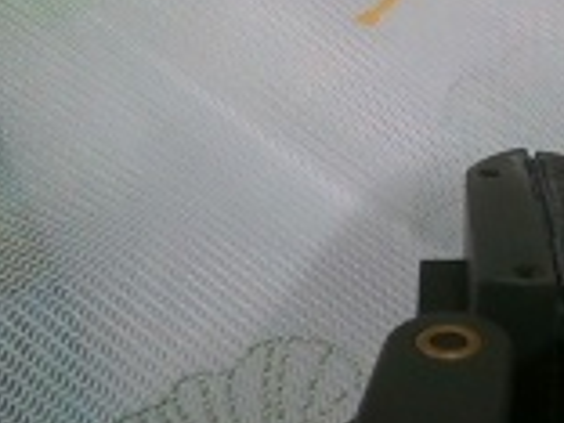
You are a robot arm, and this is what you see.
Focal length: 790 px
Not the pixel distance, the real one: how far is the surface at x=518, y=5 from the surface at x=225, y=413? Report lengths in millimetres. about 83 millimetres
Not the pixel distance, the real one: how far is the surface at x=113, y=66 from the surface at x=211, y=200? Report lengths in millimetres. about 25 millimetres
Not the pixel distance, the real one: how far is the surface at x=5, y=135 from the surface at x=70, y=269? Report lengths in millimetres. about 21 millimetres
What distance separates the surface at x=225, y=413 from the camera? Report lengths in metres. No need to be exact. about 0.10 metres
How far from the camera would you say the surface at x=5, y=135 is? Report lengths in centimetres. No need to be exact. about 11 centimetres
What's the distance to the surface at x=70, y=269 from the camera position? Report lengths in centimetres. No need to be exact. about 10 centimetres
